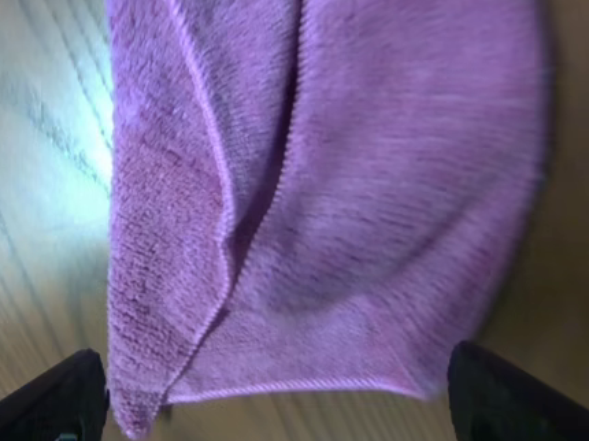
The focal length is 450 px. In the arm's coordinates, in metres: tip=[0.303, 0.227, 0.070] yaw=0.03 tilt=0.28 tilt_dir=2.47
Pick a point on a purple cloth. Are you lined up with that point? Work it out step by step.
Purple cloth: at (308, 258)
Spot straight below the gripper: (311, 261)
Gap right in the picture ≈ -0.001 m
Gap up in the picture ≈ 0.001 m
Picture right, in the arm's axes = (cos(yaw), sin(yaw)) = (cos(0.03), sin(0.03)) = (1.000, 0.030)
Picture up, in the arm's axes = (-sin(yaw), cos(yaw)) = (-0.030, 1.000)
Move = gap right * picture right + gap up * picture up = -0.001 * (1.000, 0.030) + 0.001 * (-0.030, 1.000) = (-0.001, 0.001) m
New position = tip + move = (0.303, 0.227) + (-0.001, 0.001) = (0.302, 0.228) m
Distance to move = sqrt((-0.001)^2 + 0.001^2) = 0.001 m
Lined up (within 0.02 m)? 0.001 < 0.02, so yes
